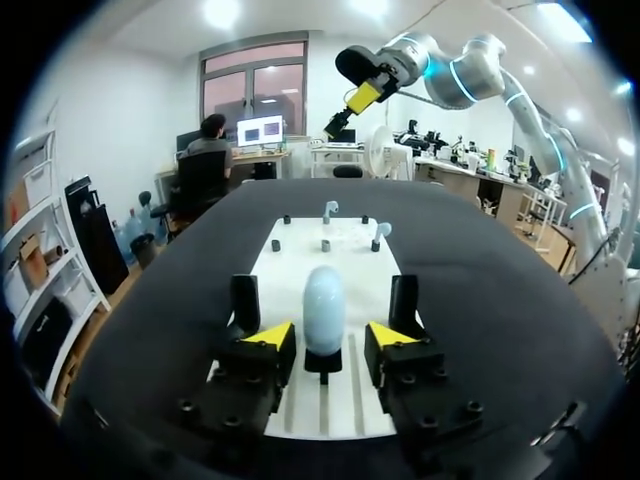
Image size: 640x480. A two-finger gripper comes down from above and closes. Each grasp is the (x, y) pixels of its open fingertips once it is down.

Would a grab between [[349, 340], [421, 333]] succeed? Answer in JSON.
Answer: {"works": false, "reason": "finger_hits_object"}

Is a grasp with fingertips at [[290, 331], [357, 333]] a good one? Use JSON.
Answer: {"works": true}

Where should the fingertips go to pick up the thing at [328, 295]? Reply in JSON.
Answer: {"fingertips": [[286, 328], [361, 330]]}

